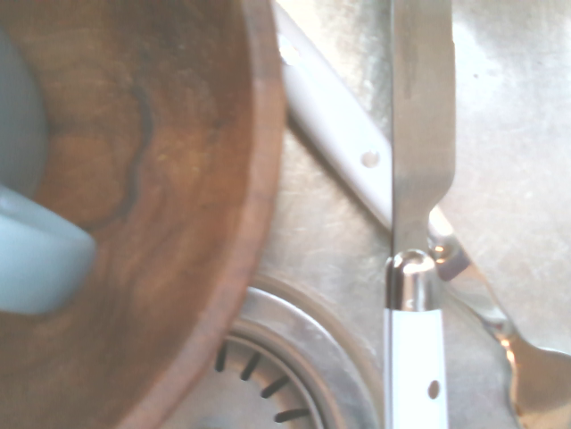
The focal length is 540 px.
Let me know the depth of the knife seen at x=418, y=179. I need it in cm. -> about 14.9 centimetres
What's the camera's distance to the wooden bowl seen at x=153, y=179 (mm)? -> about 142 millimetres
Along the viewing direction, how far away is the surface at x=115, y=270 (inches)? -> about 5.5 inches
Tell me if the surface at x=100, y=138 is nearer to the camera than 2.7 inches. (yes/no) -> no
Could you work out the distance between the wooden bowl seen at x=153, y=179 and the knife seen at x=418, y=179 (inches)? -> about 2.8 inches
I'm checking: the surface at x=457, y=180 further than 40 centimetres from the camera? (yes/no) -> no
